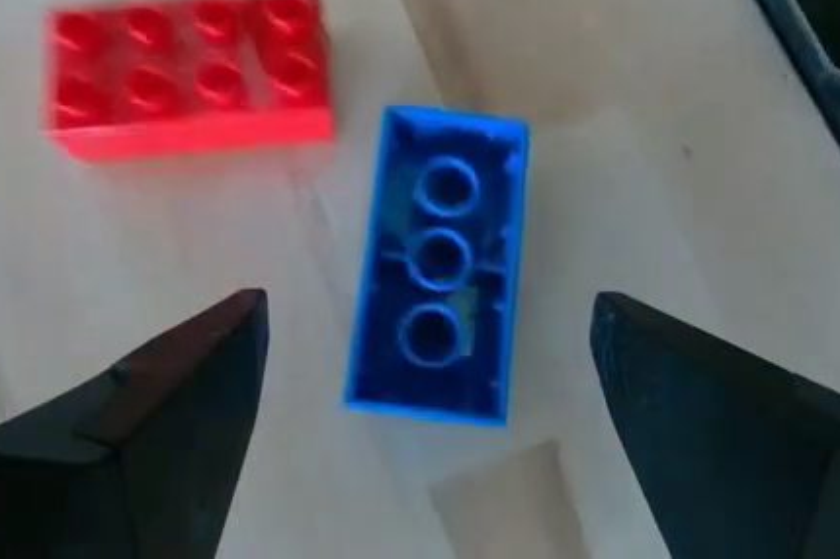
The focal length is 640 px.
### The red brick located at (x=190, y=71): how wide? Roughly is fine. Write numbers in words.
Thirty-five millimetres.

### What would the red brick located at (x=190, y=71) measure tip to tip? Roughly is fine. Write numbers in words.
Sixty-four millimetres.

### Tell me how far it is between the red brick located at (x=190, y=71) and the blue brick located at (x=438, y=262). Roughly is fine. Write numbers in words.
Seventy-one millimetres.

